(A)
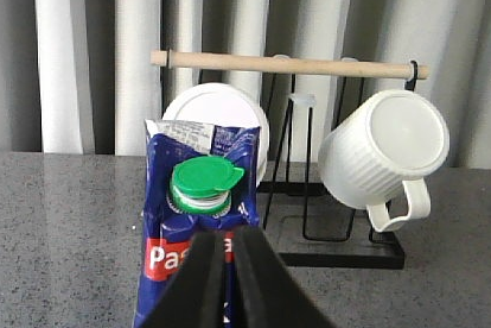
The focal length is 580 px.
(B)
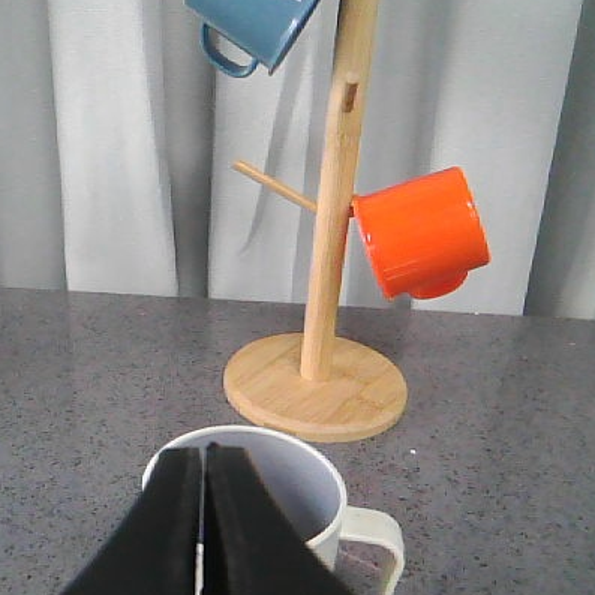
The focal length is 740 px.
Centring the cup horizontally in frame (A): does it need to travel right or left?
left
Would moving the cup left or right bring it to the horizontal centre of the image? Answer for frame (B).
left
